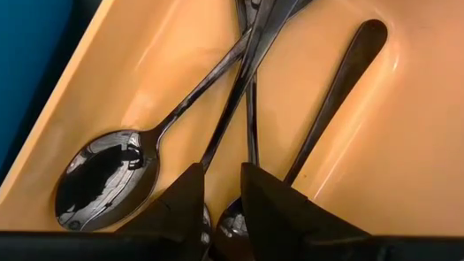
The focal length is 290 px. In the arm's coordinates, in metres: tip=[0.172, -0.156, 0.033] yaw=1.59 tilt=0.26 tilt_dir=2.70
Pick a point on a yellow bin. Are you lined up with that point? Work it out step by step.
Yellow bin: pixel (430, 121)
Where the gripper would land: (205, 152)
Gap right in the image ≈ 0.097 m
Gap up in the image ≈ 0.018 m
Image right, in the arm's axes = (cos(yaw), sin(yaw)) = (cos(1.59), sin(1.59)) = (-0.019, 1.000)
Image up, in the arm's axes = (-sin(yaw), cos(yaw)) = (-1.000, -0.019)
Move = gap right × image right + gap up × image up = 0.097 × (-0.019, 1.000) + 0.018 × (-1.000, -0.019) = (-0.020, 0.097) m
Goal = tip + move = (0.172, -0.156) + (-0.020, 0.097) = (0.152, -0.059) m
Length of the move = √((-0.020)² + 0.097²) = 0.099 m
Lined up (within 0.02 m)? 0.099 ≥ 0.02, so no
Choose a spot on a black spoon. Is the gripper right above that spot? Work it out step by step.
Black spoon: pixel (108, 174)
Where the gripper would land: (205, 152)
Gap right in the image ≈ -0.048 m
Gap up in the image ≈ -0.007 m
Image right, in the arm's axes = (cos(yaw), sin(yaw)) = (cos(1.59), sin(1.59)) = (-0.019, 1.000)
Image up, in the arm's axes = (-sin(yaw), cos(yaw)) = (-1.000, -0.019)
Move = gap right × image right + gap up × image up = -0.048 × (-0.019, 1.000) + (-0.007) × (-1.000, -0.019) = (0.008, -0.048) m
Goal = tip + move = (0.172, -0.156) + (0.008, -0.048) = (0.180, -0.204) m
Length of the move = √(0.008² + (-0.048)²) = 0.049 m
Lined up (within 0.02 m)? 0.049 ≥ 0.02, so no
